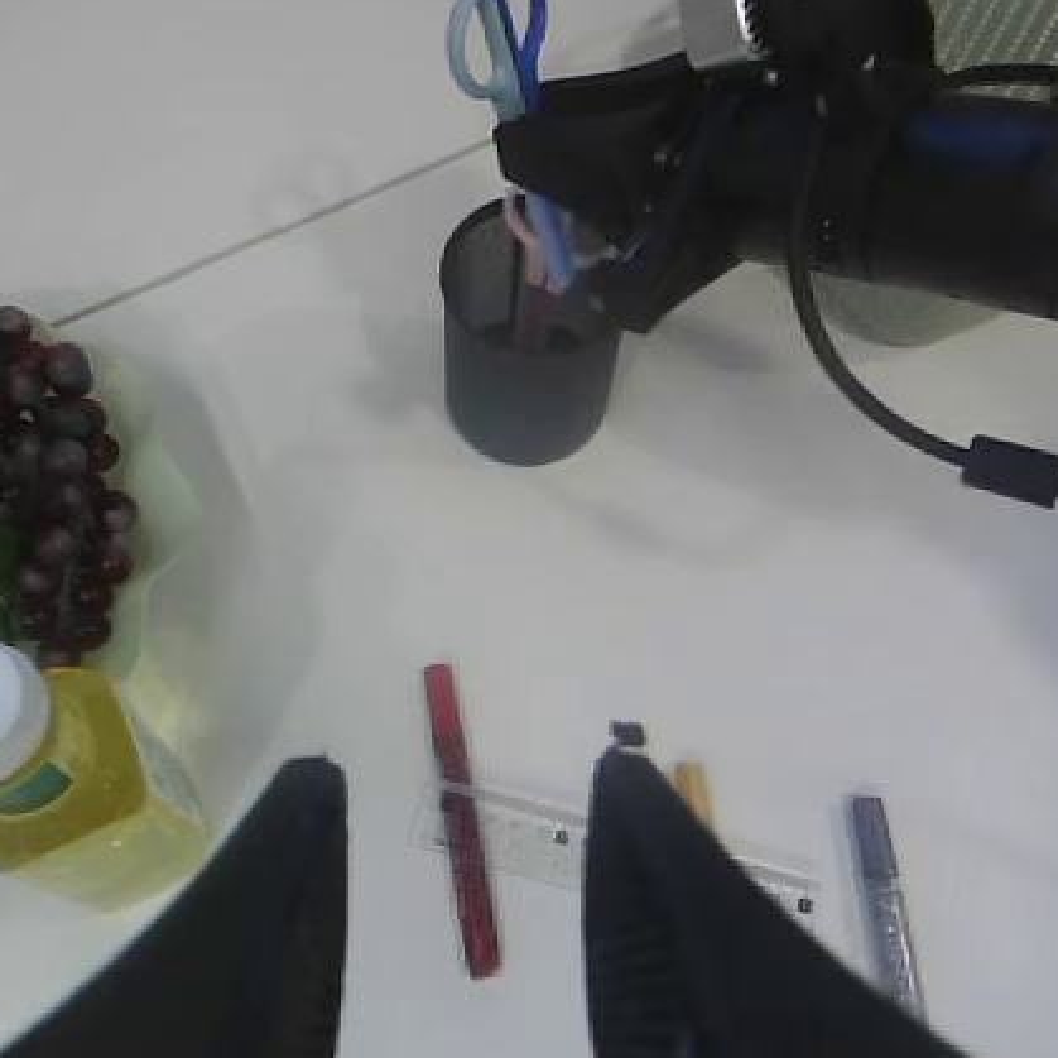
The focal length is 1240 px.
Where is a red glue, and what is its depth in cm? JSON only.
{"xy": [458, 821], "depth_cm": 52.4}
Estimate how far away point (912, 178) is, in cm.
36.4
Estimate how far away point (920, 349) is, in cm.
62.6
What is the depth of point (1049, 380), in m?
0.62
